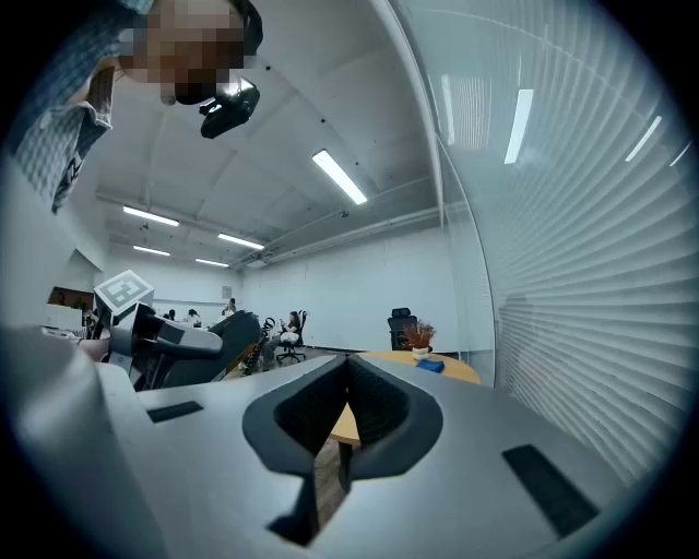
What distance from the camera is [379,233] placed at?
376.4cm

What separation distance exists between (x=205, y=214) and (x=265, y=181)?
2.192m

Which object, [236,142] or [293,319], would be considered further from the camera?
[293,319]

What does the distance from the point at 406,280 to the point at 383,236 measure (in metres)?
1.154

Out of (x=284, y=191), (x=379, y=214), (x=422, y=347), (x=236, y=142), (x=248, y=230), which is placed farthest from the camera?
(x=248, y=230)

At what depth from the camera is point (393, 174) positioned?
9.604 ft

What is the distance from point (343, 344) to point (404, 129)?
4.380 meters

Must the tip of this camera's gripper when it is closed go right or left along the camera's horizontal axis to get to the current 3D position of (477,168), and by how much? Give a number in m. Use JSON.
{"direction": "right", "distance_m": 0.591}

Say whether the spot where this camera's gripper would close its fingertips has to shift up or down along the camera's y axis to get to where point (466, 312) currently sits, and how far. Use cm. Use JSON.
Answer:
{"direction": "down", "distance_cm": 36.0}

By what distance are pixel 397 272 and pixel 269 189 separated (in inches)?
127.60

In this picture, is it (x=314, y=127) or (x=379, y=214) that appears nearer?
(x=314, y=127)

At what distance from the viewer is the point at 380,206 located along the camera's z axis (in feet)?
12.010

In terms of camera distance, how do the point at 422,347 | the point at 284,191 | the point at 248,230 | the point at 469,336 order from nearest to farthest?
the point at 422,347
the point at 469,336
the point at 284,191
the point at 248,230

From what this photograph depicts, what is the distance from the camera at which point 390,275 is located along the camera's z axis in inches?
135.73

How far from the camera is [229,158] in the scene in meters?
2.109

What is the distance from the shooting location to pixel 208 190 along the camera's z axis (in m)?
2.644

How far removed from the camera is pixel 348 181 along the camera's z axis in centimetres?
216.4

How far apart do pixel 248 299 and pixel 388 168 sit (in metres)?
6.821

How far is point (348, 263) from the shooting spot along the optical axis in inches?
158.91

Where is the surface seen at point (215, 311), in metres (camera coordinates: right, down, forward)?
(-5.061, 1.351, 5.090)

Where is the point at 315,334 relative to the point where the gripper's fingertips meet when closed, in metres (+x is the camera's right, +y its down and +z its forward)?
(-0.943, 1.521, 4.092)

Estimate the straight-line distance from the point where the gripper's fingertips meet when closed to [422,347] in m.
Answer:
1.078

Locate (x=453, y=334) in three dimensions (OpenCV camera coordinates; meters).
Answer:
(1.871, 1.071, 2.612)

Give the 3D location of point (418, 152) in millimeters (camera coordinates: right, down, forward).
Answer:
(1193, -2166, 2366)

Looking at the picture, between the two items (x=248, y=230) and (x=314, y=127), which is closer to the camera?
(x=314, y=127)

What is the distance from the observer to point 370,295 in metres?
3.606

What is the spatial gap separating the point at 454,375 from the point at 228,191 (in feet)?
14.681
